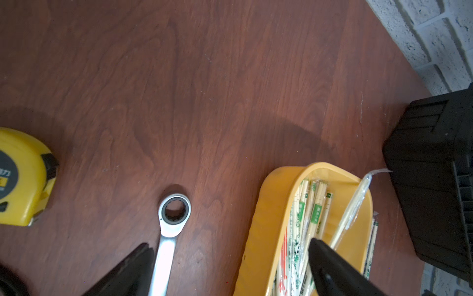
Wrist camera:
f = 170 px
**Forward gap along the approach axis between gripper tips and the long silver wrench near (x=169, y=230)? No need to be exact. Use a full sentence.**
Projected onto the approach axis, the distance from the fingertips to the long silver wrench near (x=169, y=230) comes to 2 inches.

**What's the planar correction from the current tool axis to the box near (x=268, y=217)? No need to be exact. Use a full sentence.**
In the gripper's own frame, pointing the fingers straight at the box near (x=268, y=217) calls for a shift of 1 inch right and 2 inches down.

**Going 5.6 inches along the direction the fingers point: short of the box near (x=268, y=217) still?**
No

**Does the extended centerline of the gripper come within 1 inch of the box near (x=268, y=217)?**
No

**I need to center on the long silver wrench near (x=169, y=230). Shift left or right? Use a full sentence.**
Relative to the end effector, the long silver wrench near (x=169, y=230) falls on the left.

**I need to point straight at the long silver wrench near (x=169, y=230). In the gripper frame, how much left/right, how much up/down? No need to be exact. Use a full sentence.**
Aligning the claw with the long silver wrench near (x=169, y=230) in the gripper frame takes 2 inches left and 2 inches down.

